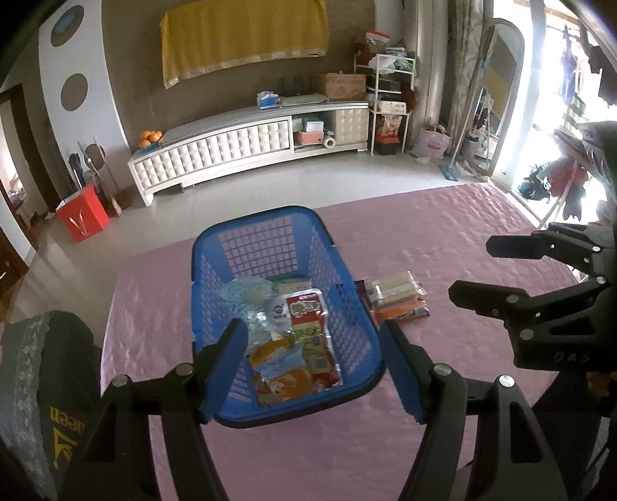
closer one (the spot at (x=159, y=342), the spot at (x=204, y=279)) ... the spot at (x=204, y=279)
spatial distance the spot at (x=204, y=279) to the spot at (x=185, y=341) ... 14 cm
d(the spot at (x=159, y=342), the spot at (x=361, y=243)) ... 42 cm
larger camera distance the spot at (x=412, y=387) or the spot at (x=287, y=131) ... the spot at (x=287, y=131)
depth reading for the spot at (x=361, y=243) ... 47 cm
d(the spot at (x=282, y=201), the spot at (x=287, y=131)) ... 53 cm
